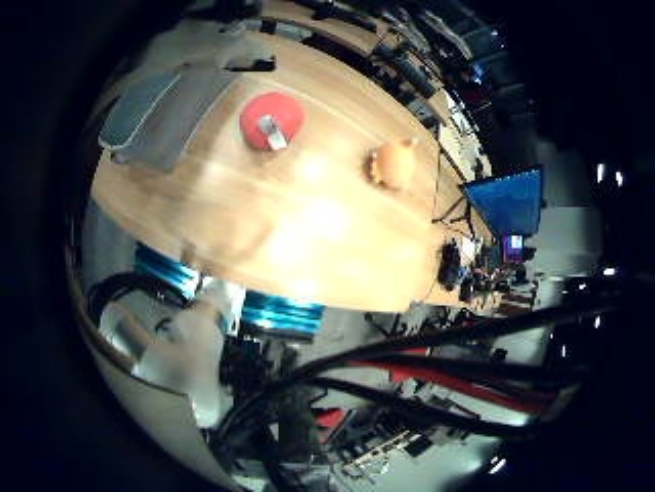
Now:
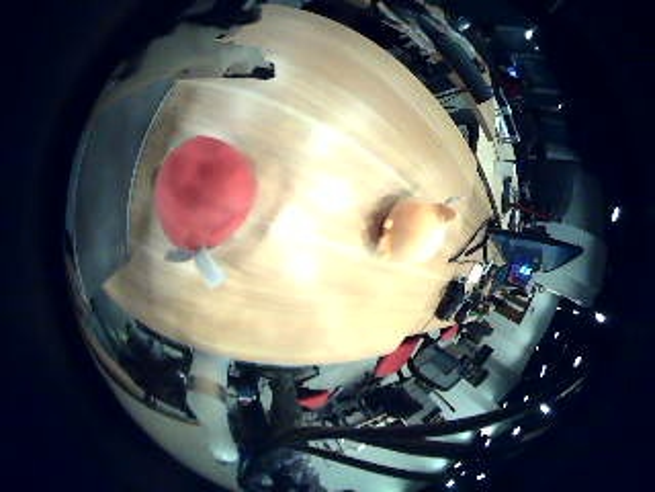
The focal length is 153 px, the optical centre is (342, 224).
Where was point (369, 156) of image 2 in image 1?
[356, 126]
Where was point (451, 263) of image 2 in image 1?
[437, 223]
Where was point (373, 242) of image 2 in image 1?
[366, 173]
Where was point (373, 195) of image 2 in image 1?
[361, 147]
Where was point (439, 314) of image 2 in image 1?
[440, 280]
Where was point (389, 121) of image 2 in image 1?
[366, 110]
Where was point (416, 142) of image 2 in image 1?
[384, 122]
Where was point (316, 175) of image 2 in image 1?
[327, 130]
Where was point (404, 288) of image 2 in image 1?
[398, 224]
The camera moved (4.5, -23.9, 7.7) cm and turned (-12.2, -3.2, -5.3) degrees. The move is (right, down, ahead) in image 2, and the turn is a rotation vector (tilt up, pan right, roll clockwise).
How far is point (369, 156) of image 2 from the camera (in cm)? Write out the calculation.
Same point in image 1: (356, 126)
Lens distortion: too large to triangulate
Estimated depth ≈ 24.6 cm
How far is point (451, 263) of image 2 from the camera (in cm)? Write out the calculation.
Same point in image 1: (437, 223)
Lens distortion: too large to triangulate
Estimated depth ≈ 52.4 cm
